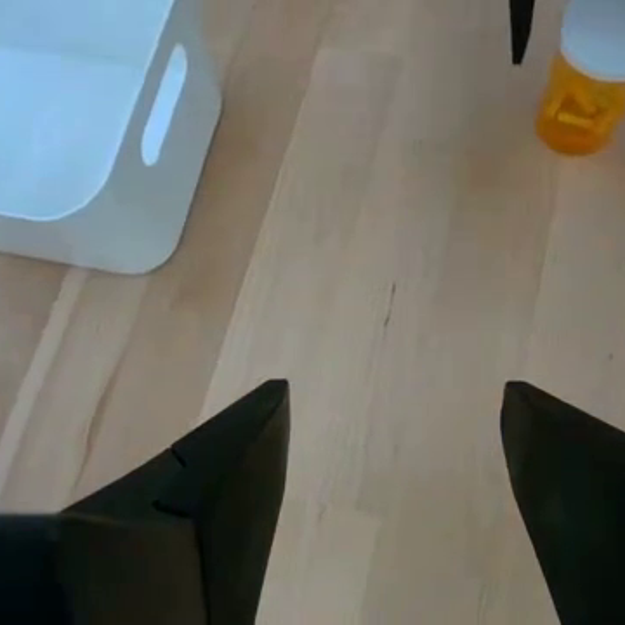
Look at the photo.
**Which way is the white bin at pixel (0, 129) from the fingertips, left or right, and how far in millimeters?**
left by 208

**Let me know the depth of the white bin. (in millimeters)**
321

**Left/right offset of the orange bottle at pixel (618, 33) with respect to the end effector in millimeters?**
right by 101

**How far does the TCP still need to travel forward to reach the level of the orange bottle at pixel (618, 33) in millimeters?**
157

**wrist cam: the orange bottle at pixel (618, 33) above or below the jaws' center line, how far
(in millimeters)**
up by 87

**vertical offset of the white bin from the tool axis in the gripper frame in millimeters?**
up by 48

